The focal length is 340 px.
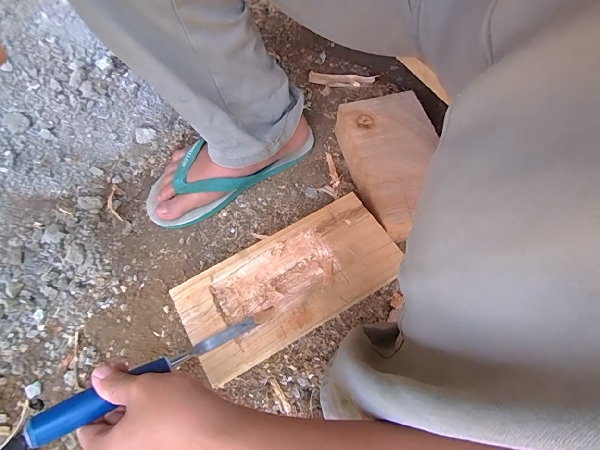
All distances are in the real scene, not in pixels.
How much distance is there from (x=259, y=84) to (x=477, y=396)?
37.6 cm

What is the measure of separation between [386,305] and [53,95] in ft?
1.924

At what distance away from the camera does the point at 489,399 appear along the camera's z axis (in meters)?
0.097

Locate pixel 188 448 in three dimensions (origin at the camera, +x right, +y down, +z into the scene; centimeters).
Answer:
(-7.2, 14.4, 21.9)

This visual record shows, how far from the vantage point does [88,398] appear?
282 mm

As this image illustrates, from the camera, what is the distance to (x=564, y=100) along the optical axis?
0.063 m

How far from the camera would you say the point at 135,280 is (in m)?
0.454

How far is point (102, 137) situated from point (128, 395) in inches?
16.61

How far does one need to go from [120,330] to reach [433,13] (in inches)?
19.44

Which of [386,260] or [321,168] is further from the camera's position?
[321,168]

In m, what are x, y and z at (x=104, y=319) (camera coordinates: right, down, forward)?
(-0.249, 0.121, 0.434)

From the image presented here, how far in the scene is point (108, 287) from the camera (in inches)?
17.48

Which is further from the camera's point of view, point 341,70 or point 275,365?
point 341,70

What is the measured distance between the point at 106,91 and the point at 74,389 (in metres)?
0.431

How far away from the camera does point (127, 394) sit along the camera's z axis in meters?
0.261

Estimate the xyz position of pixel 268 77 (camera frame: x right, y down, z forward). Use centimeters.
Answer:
(-3.7, -17.4, 40.3)

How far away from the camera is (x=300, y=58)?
58.9 centimetres

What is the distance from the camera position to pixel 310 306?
15.33 inches

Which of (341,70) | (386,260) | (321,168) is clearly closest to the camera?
(386,260)

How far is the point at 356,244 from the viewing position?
0.416m

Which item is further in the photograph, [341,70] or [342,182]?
[341,70]

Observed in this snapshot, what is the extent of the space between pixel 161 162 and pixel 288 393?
37.8 centimetres

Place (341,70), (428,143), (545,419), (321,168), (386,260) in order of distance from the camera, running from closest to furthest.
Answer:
(545,419) < (386,260) < (428,143) < (321,168) < (341,70)
